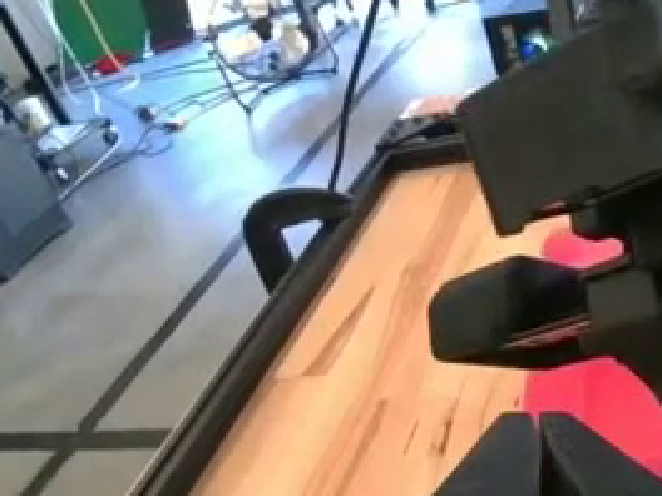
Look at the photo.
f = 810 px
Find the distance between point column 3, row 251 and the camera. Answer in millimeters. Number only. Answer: 3858
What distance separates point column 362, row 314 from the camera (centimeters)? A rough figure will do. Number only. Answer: 59
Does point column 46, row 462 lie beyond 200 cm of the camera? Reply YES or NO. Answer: YES
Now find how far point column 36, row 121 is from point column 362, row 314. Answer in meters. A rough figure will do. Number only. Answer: 4.89
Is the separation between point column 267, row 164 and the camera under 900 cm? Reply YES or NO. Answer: YES
